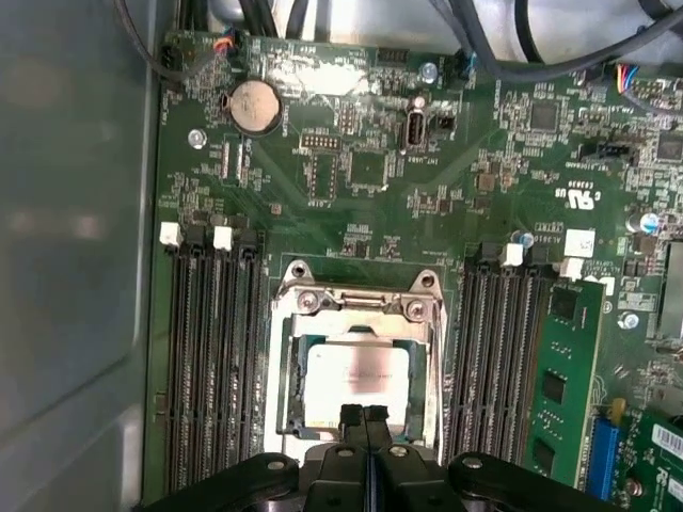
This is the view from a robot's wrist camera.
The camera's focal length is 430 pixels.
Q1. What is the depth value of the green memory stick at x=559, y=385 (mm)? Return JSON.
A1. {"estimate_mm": 168}

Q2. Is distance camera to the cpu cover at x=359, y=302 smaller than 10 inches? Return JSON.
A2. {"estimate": true}

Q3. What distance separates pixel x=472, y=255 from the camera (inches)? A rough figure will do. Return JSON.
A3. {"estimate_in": 7}

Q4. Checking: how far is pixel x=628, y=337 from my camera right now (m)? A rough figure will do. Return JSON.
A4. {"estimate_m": 0.19}

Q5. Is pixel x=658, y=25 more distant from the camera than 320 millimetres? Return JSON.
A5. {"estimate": false}

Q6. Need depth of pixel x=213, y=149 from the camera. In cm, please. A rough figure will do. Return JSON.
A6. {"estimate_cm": 18}

